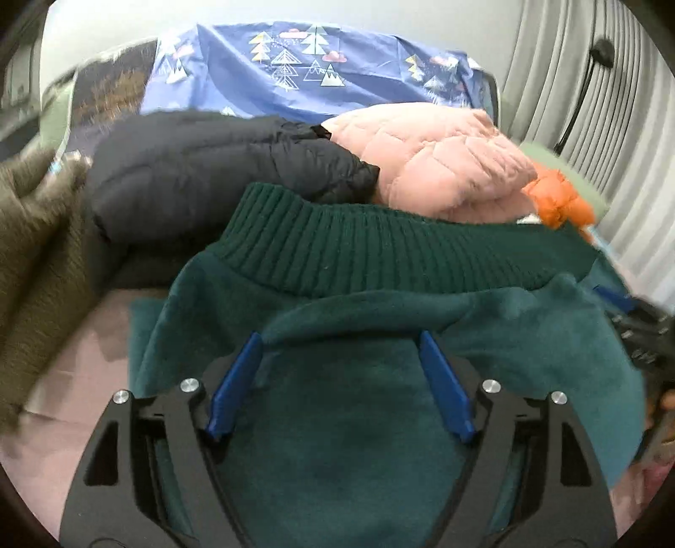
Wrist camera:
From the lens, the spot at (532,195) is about 290 mm away.
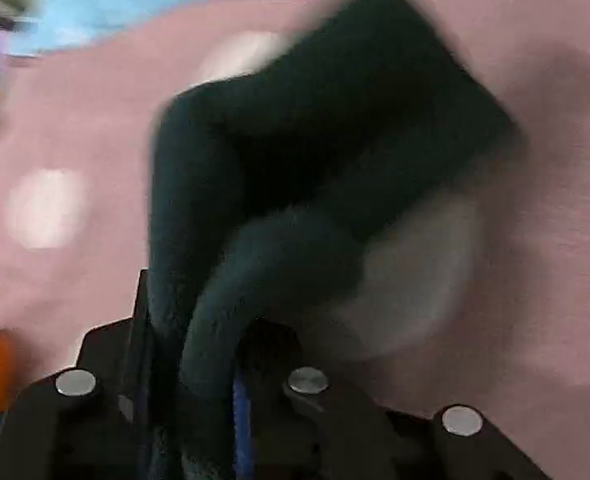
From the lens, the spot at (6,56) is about 528 mm away.
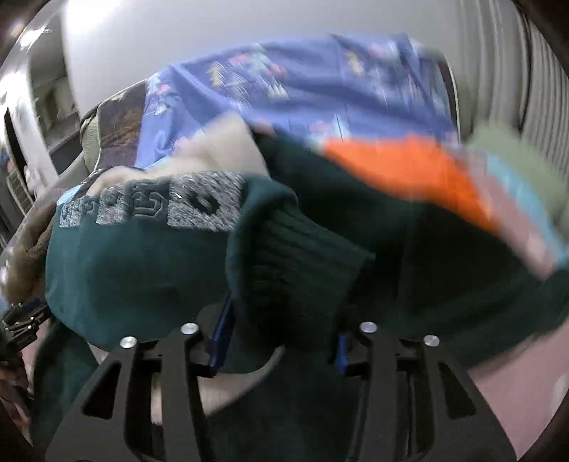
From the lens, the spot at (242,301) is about 94 mm away.
